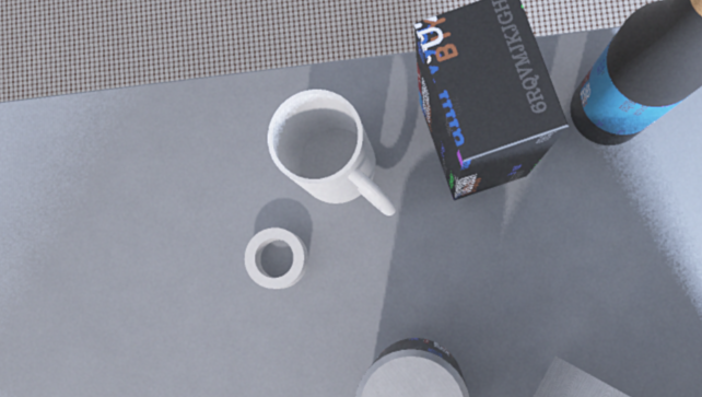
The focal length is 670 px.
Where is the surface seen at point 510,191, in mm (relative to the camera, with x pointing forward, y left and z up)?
(540, -127, 5)

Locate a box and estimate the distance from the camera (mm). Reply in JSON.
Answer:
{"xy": [486, 93], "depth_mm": 380}

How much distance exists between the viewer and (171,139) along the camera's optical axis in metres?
0.581

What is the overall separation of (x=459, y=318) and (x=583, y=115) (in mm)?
183

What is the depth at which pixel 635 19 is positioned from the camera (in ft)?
1.299

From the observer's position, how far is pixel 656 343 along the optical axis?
1.679 feet

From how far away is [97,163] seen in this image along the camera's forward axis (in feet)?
1.922

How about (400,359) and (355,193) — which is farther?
(355,193)

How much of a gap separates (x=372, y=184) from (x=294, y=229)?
0.117m

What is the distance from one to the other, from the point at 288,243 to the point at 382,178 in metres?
0.093

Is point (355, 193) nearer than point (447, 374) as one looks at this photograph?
No

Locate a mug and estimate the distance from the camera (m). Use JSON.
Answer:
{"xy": [325, 148], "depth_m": 0.559}

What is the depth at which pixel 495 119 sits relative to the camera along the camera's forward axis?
37.7cm

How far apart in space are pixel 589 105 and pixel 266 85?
0.262 meters

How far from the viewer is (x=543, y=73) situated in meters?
0.377

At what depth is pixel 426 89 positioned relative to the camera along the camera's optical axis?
0.447m

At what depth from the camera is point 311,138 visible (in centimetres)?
55.9

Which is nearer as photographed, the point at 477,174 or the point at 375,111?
the point at 477,174

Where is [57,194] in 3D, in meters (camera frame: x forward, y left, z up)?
(0.587, 0.255, 0.004)
